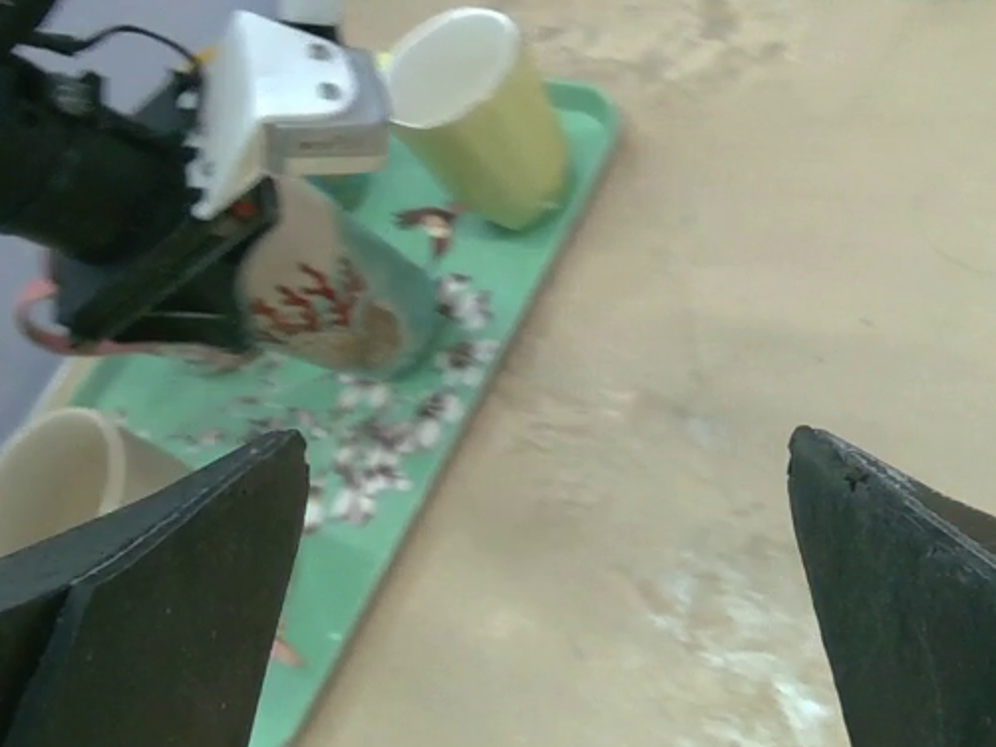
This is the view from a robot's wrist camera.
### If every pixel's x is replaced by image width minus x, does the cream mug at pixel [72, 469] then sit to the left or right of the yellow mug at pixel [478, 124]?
right

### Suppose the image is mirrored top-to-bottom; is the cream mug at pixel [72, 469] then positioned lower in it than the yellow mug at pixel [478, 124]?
no

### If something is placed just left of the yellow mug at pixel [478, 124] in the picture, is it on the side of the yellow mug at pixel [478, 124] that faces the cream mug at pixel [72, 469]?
yes

